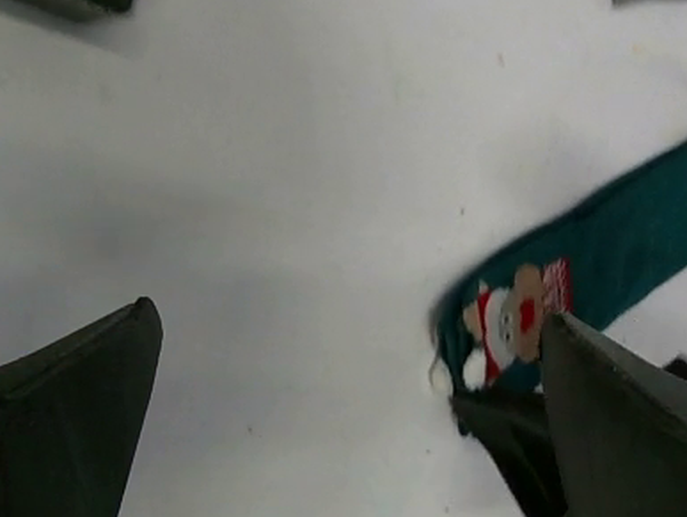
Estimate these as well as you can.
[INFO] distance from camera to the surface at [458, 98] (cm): 32.3
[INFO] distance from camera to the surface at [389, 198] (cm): 31.3
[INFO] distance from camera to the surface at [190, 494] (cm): 29.0
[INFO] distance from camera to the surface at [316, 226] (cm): 29.5
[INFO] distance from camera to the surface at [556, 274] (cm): 37.5
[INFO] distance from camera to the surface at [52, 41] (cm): 22.6
